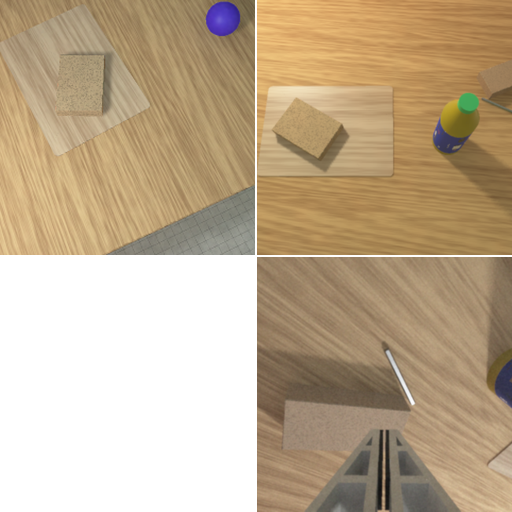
Along the camera's viewing axis, the box @ (338, 417) is 8in out.
Of point (396, 331) and point (497, 465), the one sitting further away is point (497, 465).
Depth-wise, point (490, 479) exceeds point (429, 415) by 4in.
The picture puts point (506, 295) at a depth of 8in.
Ranking point (316, 267) and point (302, 346) by depth, the farther comes out as point (302, 346).
